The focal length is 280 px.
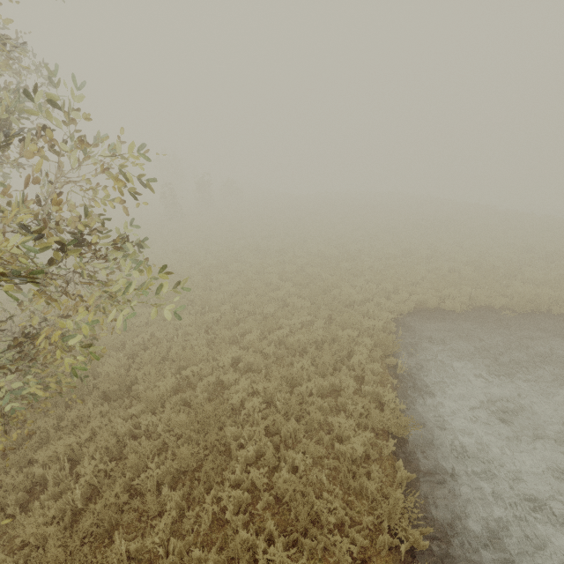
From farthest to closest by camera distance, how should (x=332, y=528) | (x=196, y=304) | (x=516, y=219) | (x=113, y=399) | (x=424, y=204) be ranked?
(x=424, y=204)
(x=516, y=219)
(x=196, y=304)
(x=113, y=399)
(x=332, y=528)

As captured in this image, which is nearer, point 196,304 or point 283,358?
point 283,358

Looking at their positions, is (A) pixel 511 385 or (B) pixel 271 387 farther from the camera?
(A) pixel 511 385

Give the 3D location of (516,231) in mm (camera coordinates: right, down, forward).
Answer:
(18296, -3948, 21969)

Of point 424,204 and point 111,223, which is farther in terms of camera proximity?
point 424,204

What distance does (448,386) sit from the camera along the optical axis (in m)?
7.72

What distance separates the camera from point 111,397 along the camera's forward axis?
286 inches

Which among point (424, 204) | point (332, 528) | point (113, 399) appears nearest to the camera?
point (332, 528)

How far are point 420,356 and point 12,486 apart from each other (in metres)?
10.0

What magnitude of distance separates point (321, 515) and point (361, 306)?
7165 millimetres

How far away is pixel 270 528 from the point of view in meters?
4.52

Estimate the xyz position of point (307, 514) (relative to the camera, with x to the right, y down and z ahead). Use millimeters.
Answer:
(441, 3937, 4781)

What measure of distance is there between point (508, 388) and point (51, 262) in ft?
33.5

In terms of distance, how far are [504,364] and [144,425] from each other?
10.0 metres

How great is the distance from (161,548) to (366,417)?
460cm

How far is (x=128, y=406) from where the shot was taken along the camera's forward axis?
708 cm

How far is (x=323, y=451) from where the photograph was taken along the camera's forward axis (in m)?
5.79

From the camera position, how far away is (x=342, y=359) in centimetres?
852

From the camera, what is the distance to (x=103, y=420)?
6180 mm

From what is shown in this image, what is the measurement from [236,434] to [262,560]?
92.7 inches
